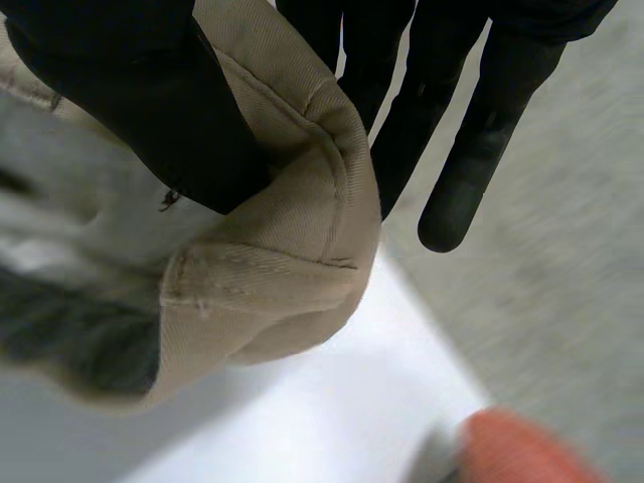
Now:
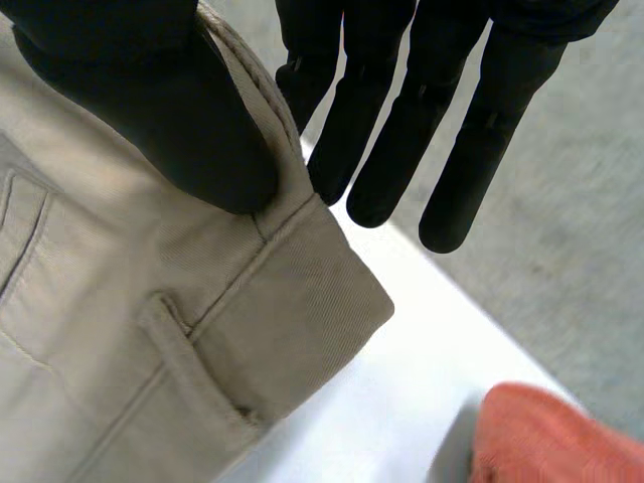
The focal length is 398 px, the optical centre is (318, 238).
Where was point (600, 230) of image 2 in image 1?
[579, 271]
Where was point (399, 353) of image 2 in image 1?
[367, 360]
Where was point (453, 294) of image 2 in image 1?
[417, 312]
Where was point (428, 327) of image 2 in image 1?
[395, 339]
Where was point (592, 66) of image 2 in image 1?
[604, 102]
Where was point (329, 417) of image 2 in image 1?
[285, 419]
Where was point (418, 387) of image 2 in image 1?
[383, 403]
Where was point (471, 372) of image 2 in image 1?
[433, 398]
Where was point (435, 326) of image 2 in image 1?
[401, 340]
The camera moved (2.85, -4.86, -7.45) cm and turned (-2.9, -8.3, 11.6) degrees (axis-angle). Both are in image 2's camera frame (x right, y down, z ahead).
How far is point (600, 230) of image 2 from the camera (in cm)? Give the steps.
Match in image 1: (579, 271)
Lens distortion: small
With the camera's turn undone = (579, 271) rotated by (2.9, 8.3, -11.6) degrees = (670, 188)
Shift in x = 670 − 600 = 70 px
Pixels from centre = 670 − 318 = 352 px
Depth = (focal length × move right − pixels from centre × move ahead) ÷ shift = (398 × 2.85 − 352 × (-7.45)) ÷ 70 = (1134.3 − (-2622.4)) ÷ 70 = 3756.7 ÷ 70 = 53.7 cm
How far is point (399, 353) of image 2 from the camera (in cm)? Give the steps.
Match in image 1: (367, 360)
Lens distortion: small
With the camera's turn undone = (367, 360) rotated by (2.9, 8.3, -11.6) degrees = (448, 324)
Shift in x = 448 − 399 = 49 px
Pixels from centre = 448 − 318 = 130 px
Depth = (focal length × move right − pixels from centre × move ahead) ÷ shift = (398 × 2.85 − 130 × (-7.45)) ÷ 49 = (1134.3 − (-968.5)) ÷ 49 = 2102.8 ÷ 49 = 42.9 cm
